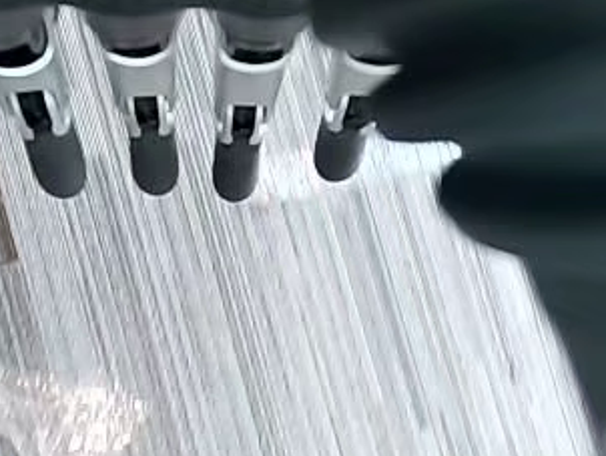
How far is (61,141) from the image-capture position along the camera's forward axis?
15.5 centimetres

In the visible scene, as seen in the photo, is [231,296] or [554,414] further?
[554,414]

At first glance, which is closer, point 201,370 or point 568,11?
point 568,11

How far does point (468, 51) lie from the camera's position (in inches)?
2.91

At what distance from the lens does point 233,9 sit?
98 mm

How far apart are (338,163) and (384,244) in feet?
1.868

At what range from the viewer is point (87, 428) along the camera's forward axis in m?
0.534

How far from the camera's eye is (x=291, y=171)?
27.77 inches

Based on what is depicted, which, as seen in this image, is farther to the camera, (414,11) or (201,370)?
(201,370)

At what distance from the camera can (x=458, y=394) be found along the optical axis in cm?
77.3

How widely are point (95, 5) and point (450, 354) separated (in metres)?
0.738

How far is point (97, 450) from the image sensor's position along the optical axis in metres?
0.536

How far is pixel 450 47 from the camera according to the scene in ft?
0.243

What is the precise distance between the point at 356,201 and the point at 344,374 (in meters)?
0.202

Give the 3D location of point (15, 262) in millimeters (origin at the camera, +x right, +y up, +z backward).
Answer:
(-265, -31, -524)

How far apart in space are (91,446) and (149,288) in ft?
0.524

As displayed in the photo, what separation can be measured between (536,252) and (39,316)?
0.521 m

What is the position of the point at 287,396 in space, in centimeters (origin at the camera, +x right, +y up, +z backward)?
(-1.8, -18.2, -65.7)

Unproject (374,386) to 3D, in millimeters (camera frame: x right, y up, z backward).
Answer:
(78, -181, -717)

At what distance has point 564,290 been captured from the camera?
100mm

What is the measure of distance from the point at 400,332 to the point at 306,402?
0.492 ft

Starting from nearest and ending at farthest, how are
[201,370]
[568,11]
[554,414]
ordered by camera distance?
1. [568,11]
2. [201,370]
3. [554,414]

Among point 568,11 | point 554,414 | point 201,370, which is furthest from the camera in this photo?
point 554,414
